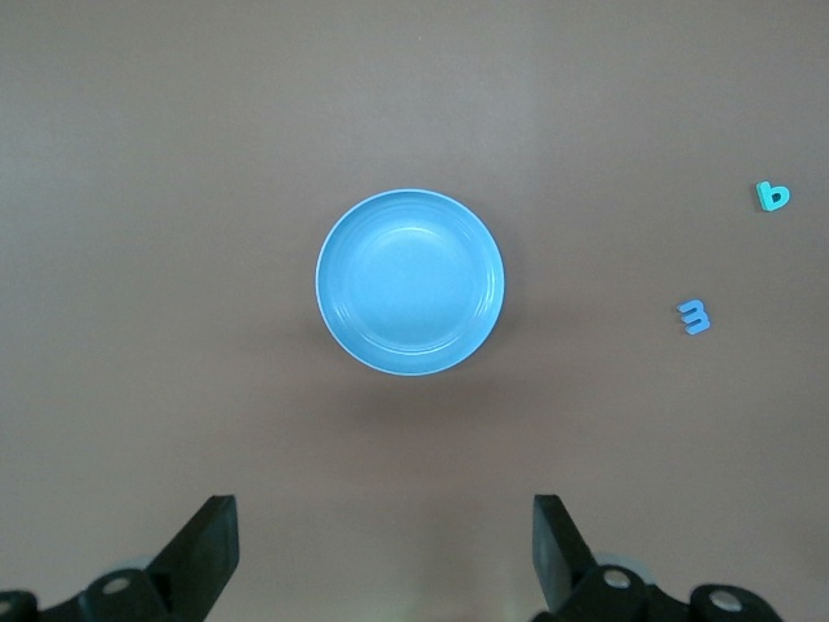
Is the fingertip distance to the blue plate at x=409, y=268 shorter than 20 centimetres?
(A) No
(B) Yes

(A)

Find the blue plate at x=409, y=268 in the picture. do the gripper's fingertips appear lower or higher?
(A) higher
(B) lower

(B)

